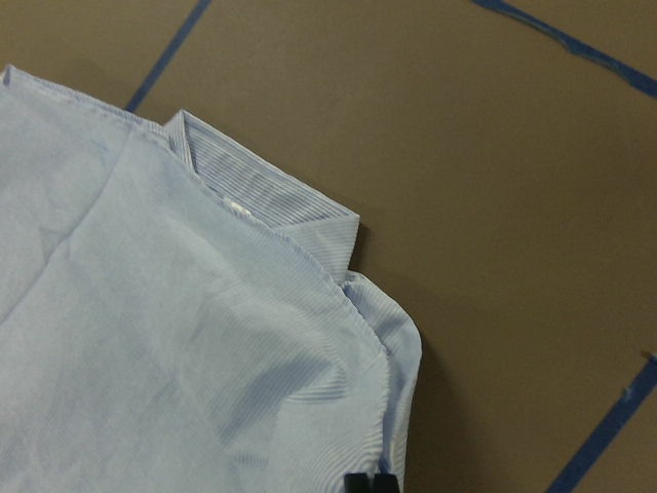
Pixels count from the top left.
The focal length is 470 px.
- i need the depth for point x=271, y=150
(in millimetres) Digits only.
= 340
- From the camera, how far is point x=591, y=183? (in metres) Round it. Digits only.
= 0.28
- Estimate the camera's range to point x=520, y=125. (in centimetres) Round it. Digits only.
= 30
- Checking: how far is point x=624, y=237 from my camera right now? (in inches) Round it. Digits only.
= 11
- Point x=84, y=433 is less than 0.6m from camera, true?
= yes
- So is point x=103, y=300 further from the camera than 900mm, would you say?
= no
